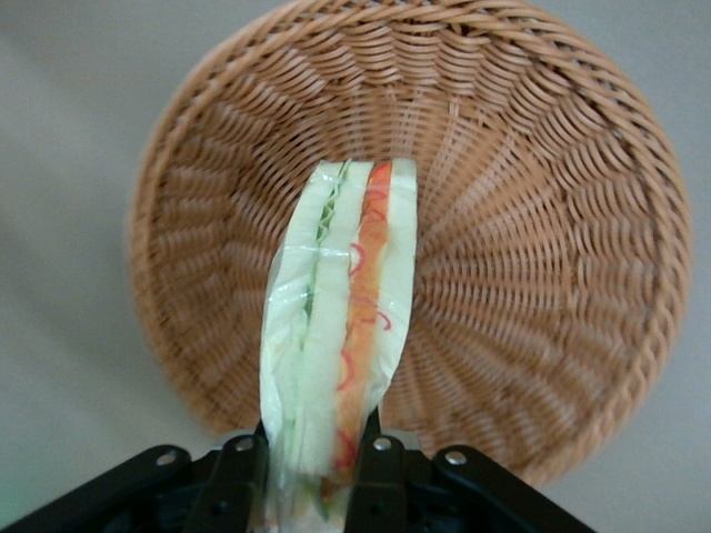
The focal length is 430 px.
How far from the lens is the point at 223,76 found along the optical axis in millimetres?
207

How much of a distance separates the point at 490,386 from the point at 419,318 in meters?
0.067

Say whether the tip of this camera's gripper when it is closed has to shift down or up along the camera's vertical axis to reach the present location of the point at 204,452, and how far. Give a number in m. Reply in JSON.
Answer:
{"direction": "down", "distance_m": 0.096}

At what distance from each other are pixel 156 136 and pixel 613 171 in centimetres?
22.7

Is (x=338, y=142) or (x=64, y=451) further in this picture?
(x=64, y=451)

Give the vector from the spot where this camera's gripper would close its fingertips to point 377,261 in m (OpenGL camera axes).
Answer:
(0.019, 0.056, 0.013)

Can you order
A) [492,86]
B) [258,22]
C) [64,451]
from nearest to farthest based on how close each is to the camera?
[258,22]
[492,86]
[64,451]

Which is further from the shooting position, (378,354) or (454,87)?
(454,87)

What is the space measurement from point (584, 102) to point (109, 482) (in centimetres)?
22.6

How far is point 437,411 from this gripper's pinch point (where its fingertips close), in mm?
149

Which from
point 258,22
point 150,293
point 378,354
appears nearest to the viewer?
point 378,354

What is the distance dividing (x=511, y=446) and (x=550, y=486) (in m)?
0.085

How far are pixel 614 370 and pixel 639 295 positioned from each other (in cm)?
4.3

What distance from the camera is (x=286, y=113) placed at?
247 mm

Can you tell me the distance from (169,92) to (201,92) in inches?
2.97

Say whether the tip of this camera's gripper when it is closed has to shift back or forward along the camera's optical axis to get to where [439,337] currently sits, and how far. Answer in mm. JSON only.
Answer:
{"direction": "forward", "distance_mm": 113}

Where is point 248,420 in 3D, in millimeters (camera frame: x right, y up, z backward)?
(-72, -97, -280)

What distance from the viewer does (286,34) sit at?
7.81 inches

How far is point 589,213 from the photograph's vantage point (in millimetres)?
233

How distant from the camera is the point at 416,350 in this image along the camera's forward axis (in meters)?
0.280

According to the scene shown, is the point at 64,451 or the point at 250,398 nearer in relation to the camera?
the point at 250,398

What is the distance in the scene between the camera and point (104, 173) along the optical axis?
29.2 centimetres

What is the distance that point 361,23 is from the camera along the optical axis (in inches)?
7.88

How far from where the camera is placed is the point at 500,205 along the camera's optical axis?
248 millimetres

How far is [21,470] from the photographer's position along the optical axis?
0.390 meters

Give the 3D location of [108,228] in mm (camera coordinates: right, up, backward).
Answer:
(-177, 31, -304)

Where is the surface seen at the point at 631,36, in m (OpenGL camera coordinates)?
(0.142, 0.123, -0.223)
